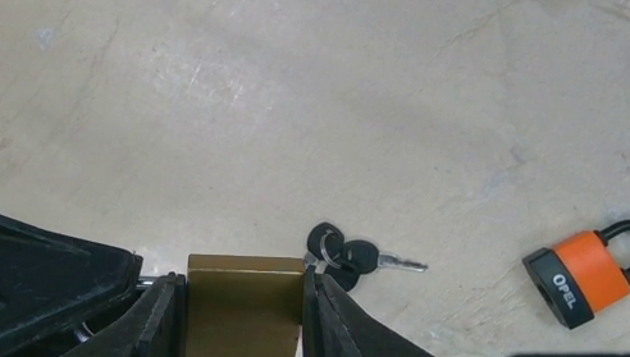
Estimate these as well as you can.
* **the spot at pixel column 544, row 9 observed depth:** 35.8 centimetres
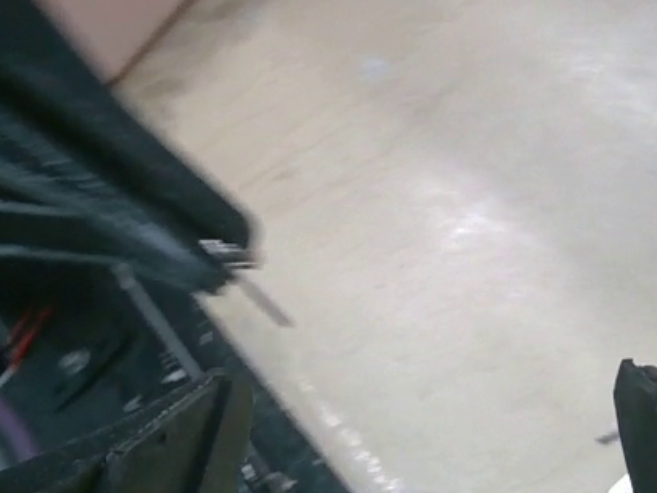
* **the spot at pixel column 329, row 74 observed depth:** 45.9 centimetres
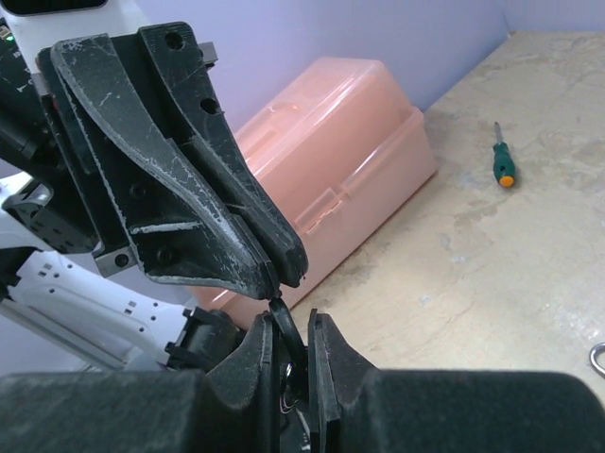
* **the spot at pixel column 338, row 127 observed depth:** 55.0 centimetres
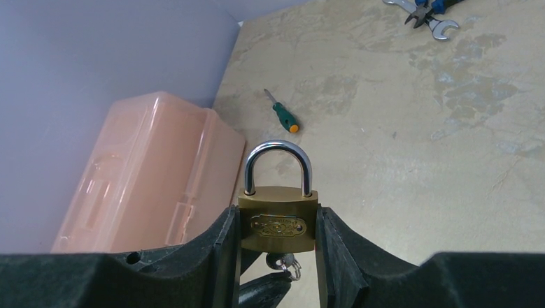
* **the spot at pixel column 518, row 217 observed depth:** 32.4 centimetres
